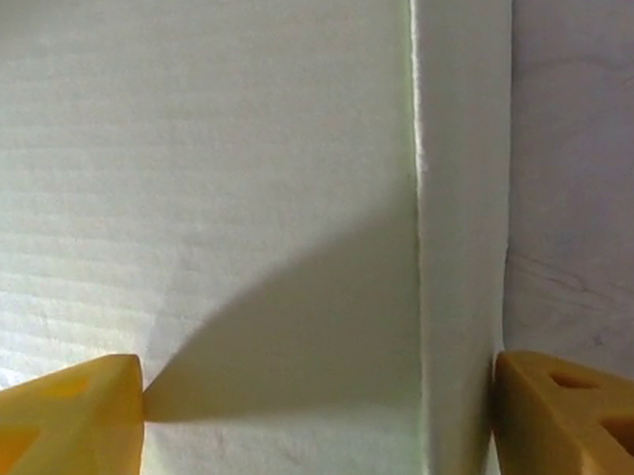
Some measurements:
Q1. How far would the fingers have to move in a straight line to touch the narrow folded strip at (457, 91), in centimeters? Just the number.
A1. 5.0

